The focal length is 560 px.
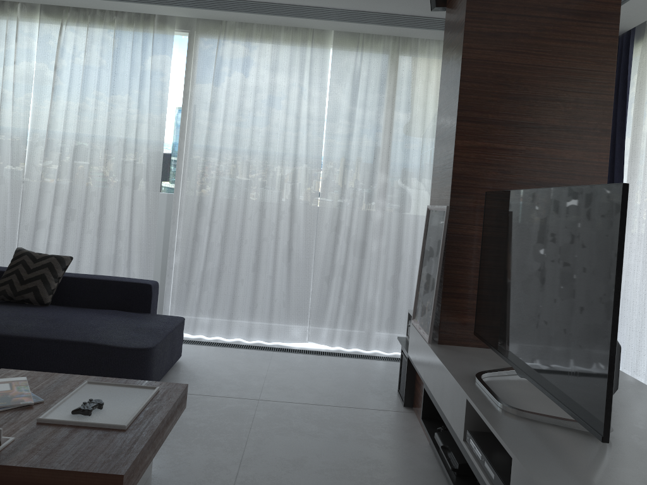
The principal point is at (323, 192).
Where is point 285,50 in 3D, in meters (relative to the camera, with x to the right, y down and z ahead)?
(-0.31, -1.16, 4.56)

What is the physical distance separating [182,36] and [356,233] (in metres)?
2.19

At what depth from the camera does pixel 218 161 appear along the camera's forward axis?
177 inches

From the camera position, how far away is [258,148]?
4.55 metres

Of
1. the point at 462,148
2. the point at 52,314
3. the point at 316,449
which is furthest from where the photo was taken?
the point at 52,314

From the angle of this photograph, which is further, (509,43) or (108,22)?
(108,22)

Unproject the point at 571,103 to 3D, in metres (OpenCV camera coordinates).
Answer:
(1.27, -0.46, 2.85)

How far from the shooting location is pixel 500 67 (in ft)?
9.34

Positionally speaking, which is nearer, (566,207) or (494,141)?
(566,207)

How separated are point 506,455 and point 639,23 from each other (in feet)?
10.3

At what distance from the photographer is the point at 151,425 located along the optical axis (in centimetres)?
194

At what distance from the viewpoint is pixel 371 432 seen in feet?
9.51

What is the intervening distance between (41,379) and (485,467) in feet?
5.78

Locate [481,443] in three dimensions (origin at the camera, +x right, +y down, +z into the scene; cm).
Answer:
(55, 87, 194)

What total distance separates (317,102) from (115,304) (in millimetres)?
2153

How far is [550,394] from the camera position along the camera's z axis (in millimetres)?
1835

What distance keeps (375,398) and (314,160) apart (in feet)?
6.32

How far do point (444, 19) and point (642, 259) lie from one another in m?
2.09

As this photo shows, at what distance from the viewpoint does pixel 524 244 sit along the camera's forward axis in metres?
2.18

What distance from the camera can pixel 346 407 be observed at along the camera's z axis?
3230 millimetres

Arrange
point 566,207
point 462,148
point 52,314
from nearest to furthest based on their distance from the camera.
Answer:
point 566,207 < point 462,148 < point 52,314

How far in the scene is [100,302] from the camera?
3.88m

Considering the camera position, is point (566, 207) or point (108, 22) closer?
point (566, 207)
